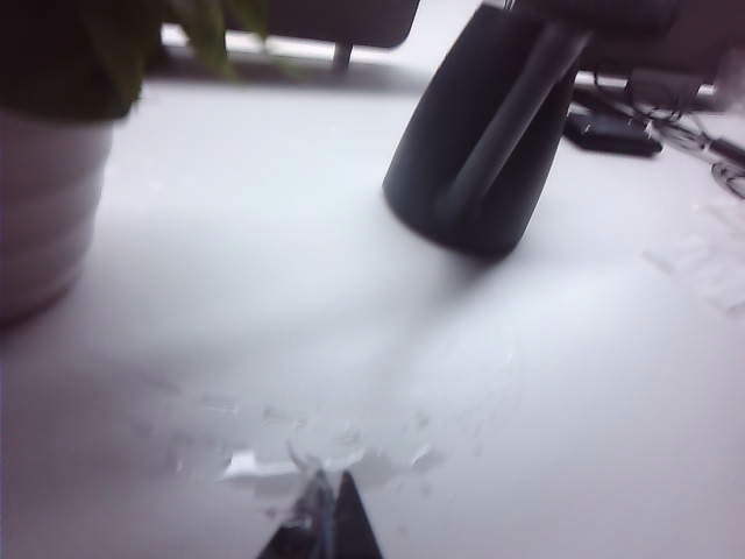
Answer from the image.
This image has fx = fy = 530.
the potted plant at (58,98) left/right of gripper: Left
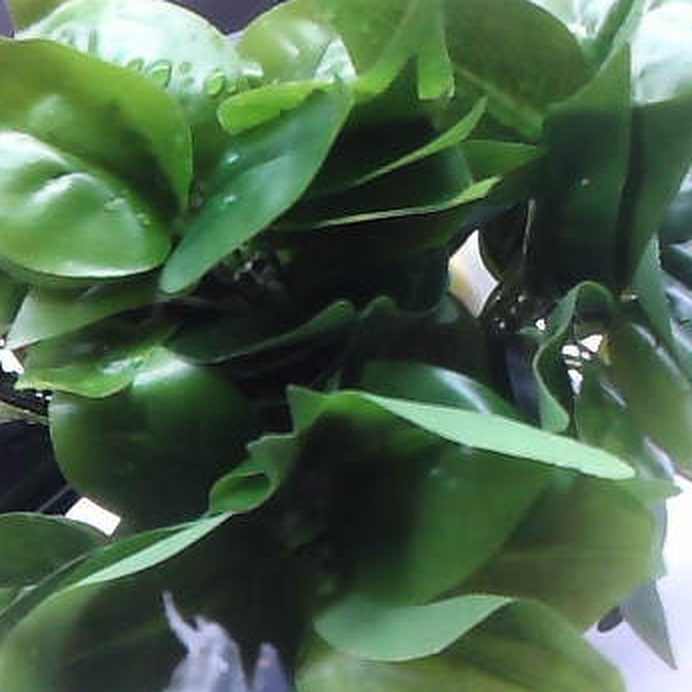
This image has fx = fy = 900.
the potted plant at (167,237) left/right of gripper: Left
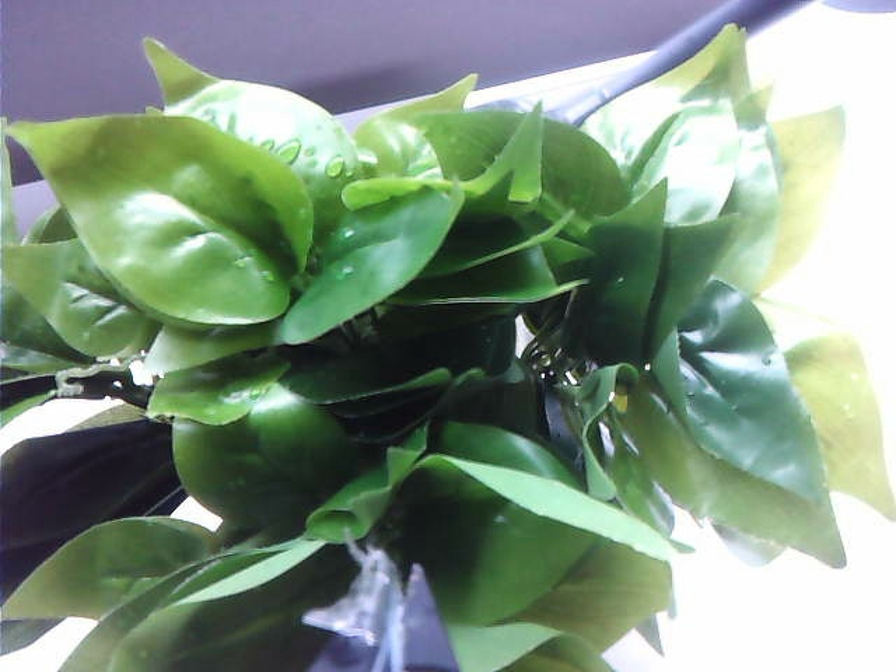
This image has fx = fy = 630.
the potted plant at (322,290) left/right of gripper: Left
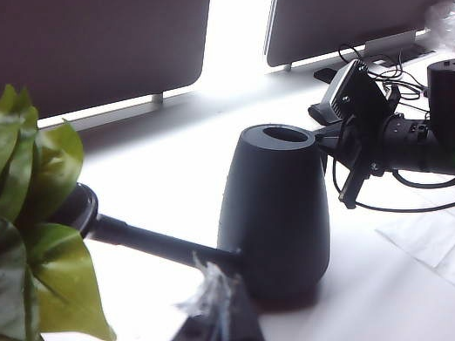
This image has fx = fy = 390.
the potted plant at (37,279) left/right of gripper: Left
